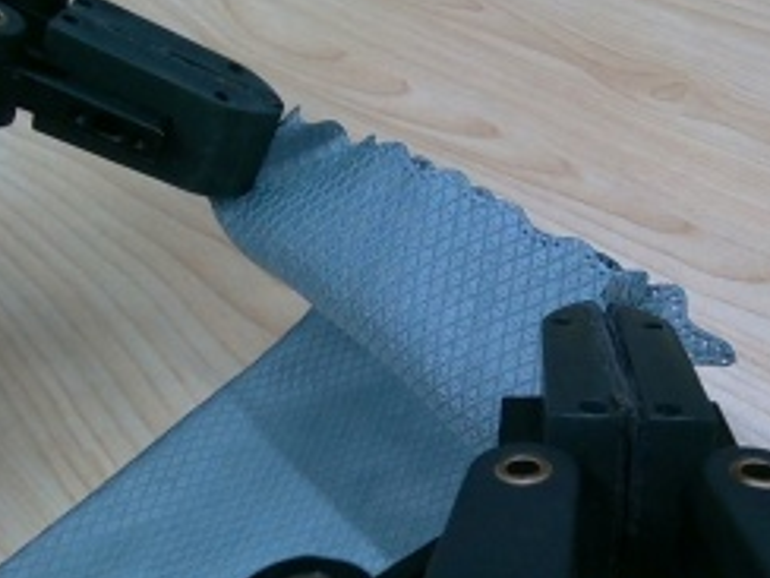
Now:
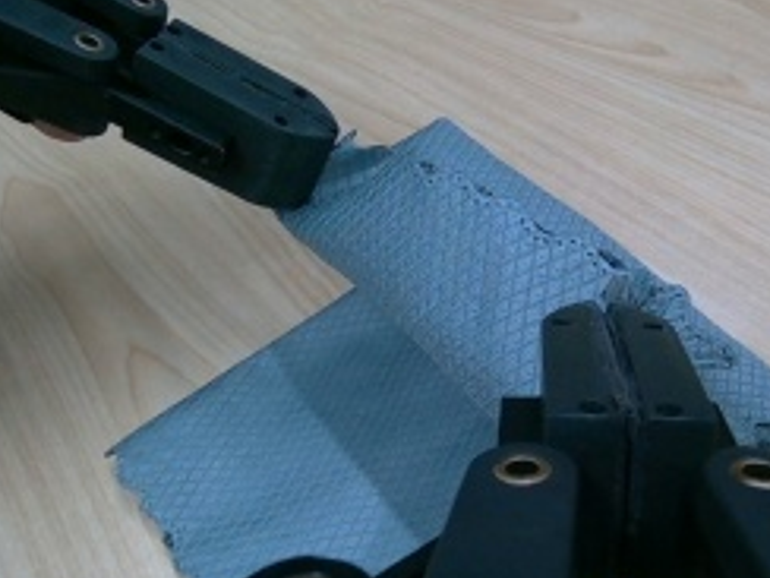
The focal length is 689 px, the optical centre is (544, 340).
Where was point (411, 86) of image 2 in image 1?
hidden
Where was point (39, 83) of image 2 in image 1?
moved
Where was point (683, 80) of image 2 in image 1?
[514, 168]
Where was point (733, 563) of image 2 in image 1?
on the gripper
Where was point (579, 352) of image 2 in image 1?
on the gripper
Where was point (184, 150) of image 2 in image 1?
moved
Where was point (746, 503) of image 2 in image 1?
on the gripper
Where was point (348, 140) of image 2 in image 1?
moved
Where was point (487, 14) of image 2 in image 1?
[309, 84]
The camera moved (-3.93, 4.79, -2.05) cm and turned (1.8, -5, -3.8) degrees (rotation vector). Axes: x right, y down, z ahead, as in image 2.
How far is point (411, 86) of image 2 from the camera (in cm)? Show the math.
In image 1: hidden, so can't triangulate
Depth by eye ≈ 28.3 cm
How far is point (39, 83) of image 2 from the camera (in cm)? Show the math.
In image 1: it moved, so can't triangulate
Depth by eye ≈ 12.8 cm
